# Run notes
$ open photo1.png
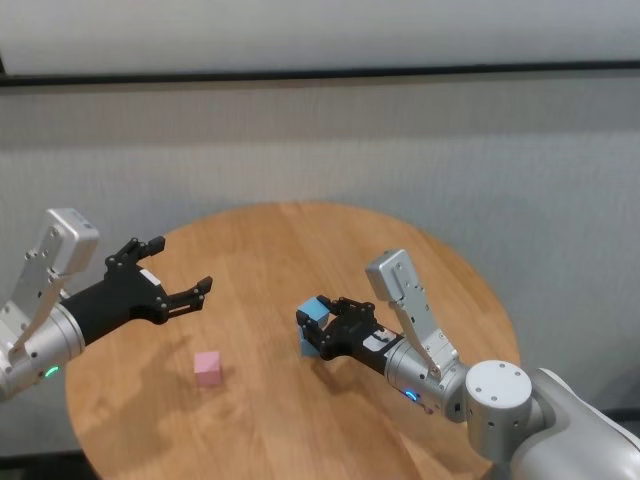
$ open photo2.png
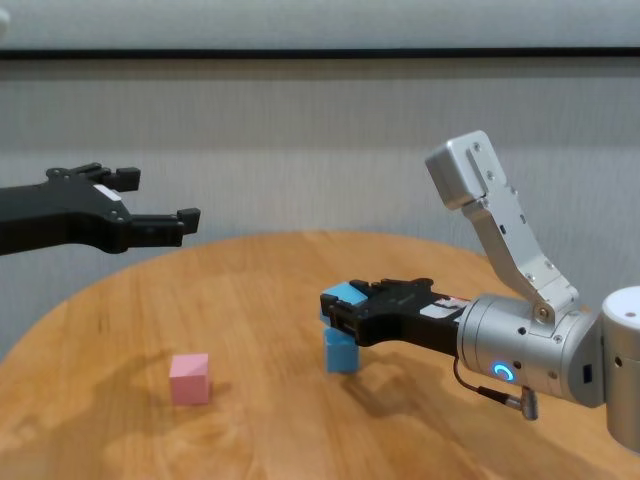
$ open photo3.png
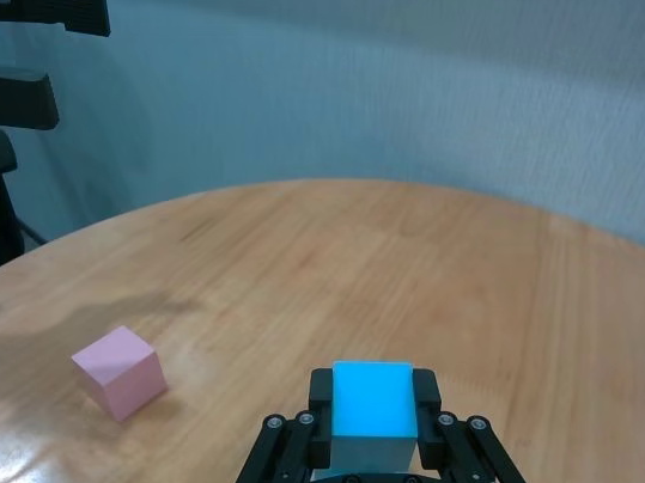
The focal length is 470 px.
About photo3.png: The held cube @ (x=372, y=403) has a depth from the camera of 15.1 centimetres.
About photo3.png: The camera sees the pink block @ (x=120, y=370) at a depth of 23.3 centimetres.
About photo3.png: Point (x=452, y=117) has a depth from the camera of 46.6 centimetres.
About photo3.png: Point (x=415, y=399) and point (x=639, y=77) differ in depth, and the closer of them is point (x=415, y=399).
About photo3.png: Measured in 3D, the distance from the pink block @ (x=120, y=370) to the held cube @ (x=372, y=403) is 14.3 centimetres.
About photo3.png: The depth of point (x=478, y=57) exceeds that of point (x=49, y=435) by 19.0 centimetres.
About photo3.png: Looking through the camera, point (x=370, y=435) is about 14.3 centimetres away.
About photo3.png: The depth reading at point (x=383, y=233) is 40.0 centimetres.
